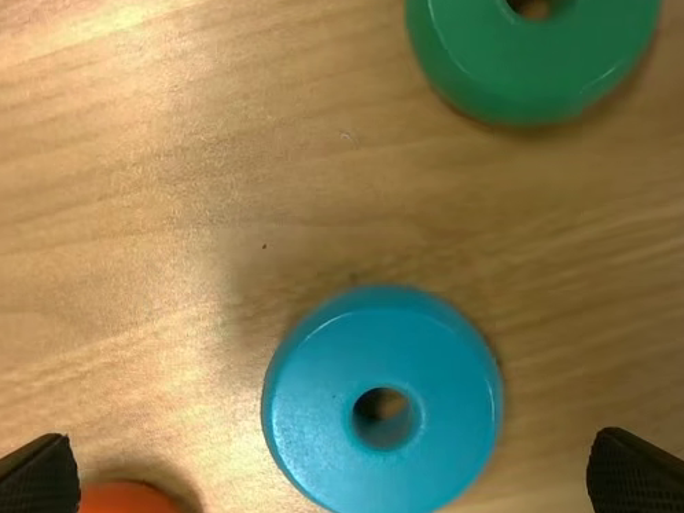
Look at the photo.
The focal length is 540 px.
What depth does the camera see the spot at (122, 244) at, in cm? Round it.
15 cm
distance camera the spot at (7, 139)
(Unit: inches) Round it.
6 in
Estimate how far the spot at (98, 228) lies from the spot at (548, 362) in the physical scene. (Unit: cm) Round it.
13 cm
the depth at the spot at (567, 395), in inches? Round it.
6 in
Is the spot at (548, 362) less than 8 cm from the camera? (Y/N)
N
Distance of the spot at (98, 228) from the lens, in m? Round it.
0.15 m
